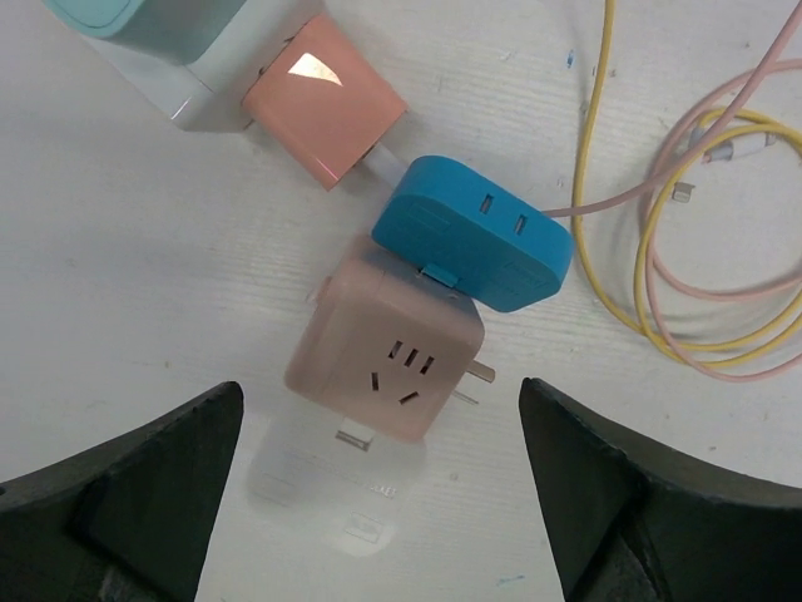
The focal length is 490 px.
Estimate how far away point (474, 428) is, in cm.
24.6
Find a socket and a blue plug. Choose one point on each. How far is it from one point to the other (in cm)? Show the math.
Socket: pixel (391, 341), depth ~ 16.6 cm
Blue plug: pixel (453, 222), depth ~ 15.3 cm
Offset in the image plane ~ 4.3 cm
Depth offset = 16.6 - 15.3 = 1.3 cm
Distance = sqrt(offset in the image plane**2 + depth offset**2) = sqrt(4.3**2 + 1.3**2) = 4.5 cm
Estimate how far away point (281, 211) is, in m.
0.21
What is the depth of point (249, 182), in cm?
20.6
